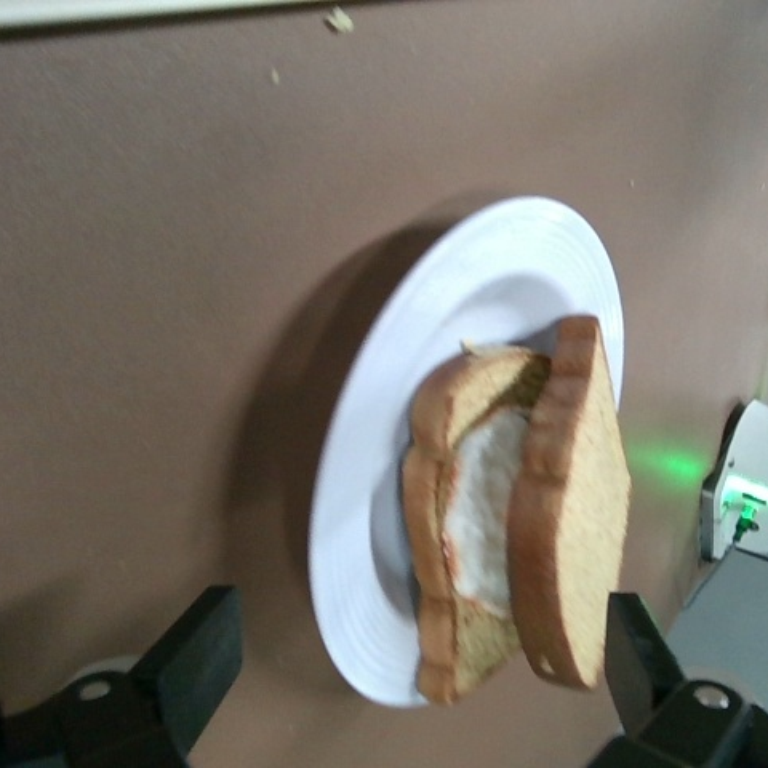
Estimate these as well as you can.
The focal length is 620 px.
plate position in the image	(492, 287)
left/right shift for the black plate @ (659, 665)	no black plate visible
